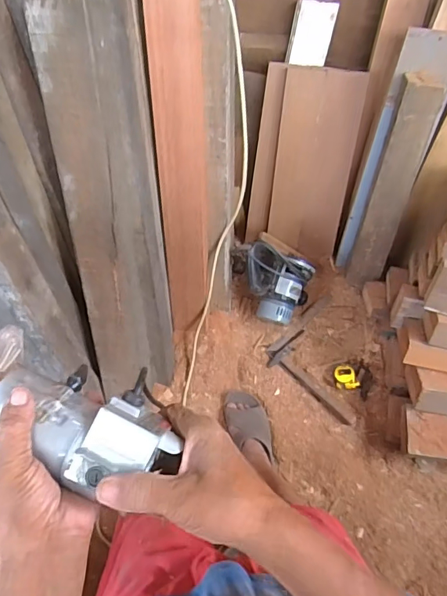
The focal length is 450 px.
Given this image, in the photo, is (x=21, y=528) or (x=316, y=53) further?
(x=316, y=53)

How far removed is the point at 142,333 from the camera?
117.1 cm

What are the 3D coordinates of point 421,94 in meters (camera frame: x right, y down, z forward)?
(0.452, -0.463, 1.034)

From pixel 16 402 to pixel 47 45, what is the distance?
27.74 inches

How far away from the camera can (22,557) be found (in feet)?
1.05

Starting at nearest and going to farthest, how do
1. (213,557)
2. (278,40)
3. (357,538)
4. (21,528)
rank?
(21,528) < (213,557) < (357,538) < (278,40)

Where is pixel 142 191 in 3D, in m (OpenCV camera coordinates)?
(-0.184, -0.242, 1.030)

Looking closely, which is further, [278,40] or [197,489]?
[278,40]

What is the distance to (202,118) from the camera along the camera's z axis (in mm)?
1041

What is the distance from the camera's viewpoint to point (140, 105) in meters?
0.98

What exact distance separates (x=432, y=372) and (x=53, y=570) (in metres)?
1.03

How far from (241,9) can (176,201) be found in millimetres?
565

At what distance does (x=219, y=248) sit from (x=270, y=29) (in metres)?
0.62

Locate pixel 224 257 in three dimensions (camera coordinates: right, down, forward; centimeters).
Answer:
(0.4, -11.5, 129.0)

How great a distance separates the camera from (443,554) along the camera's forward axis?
1139 millimetres

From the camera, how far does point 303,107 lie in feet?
4.17

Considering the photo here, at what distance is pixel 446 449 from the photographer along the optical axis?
3.634ft

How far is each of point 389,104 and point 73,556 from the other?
1161mm

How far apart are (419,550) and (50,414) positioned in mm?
1152

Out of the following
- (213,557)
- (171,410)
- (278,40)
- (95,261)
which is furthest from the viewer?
(278,40)

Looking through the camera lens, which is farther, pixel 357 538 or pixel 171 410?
pixel 357 538

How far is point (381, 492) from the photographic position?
1.19 metres

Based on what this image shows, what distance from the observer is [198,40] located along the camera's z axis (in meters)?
0.95
